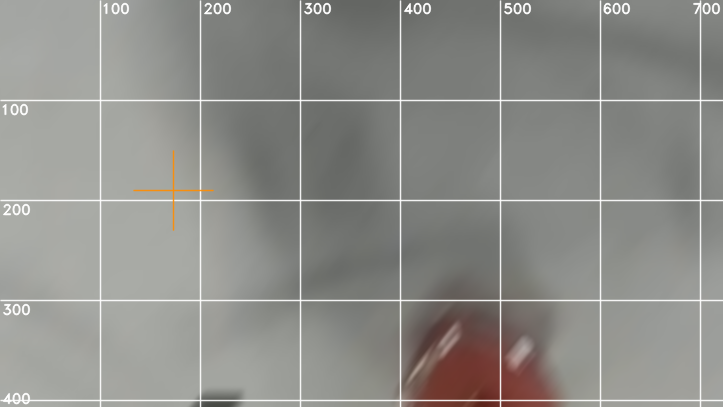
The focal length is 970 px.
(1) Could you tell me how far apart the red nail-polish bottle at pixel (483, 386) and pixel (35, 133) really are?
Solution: Roughly 11.5 cm.
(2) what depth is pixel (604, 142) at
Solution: Depth: 22.2 cm.
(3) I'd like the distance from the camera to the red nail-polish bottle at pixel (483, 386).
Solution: 19.5 cm from the camera.
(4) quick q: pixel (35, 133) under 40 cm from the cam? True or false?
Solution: True
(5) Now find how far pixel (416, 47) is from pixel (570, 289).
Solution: About 6.7 cm.
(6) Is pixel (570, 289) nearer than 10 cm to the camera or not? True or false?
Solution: False
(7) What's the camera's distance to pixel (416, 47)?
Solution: 21.6 cm.
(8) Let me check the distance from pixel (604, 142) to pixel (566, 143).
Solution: Estimated: 0.8 cm.
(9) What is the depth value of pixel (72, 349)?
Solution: Maybe 23.4 cm.
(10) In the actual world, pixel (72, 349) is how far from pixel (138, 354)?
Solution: Approximately 1.6 cm.
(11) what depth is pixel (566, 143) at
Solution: It's about 22.2 cm away.
